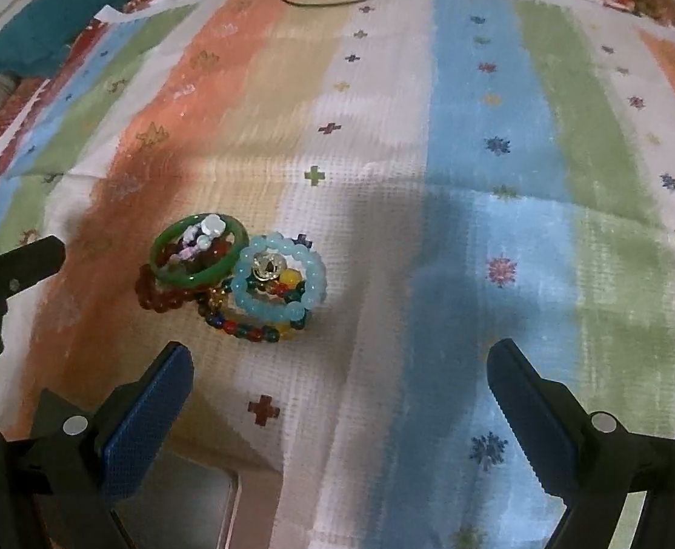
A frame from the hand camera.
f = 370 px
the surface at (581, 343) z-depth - 20.3cm
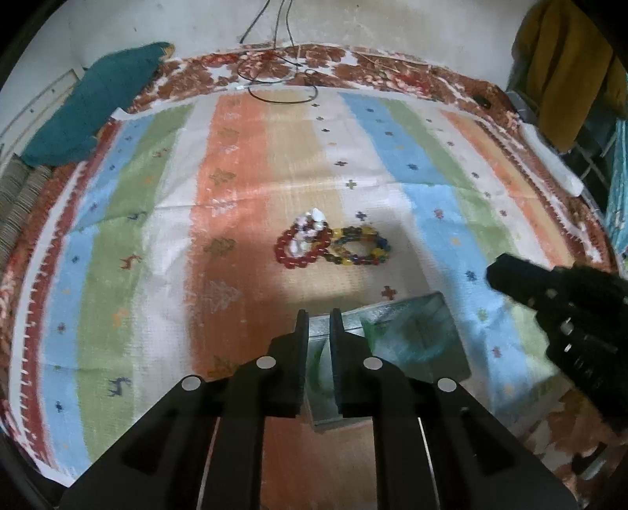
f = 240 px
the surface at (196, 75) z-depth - 54.1cm
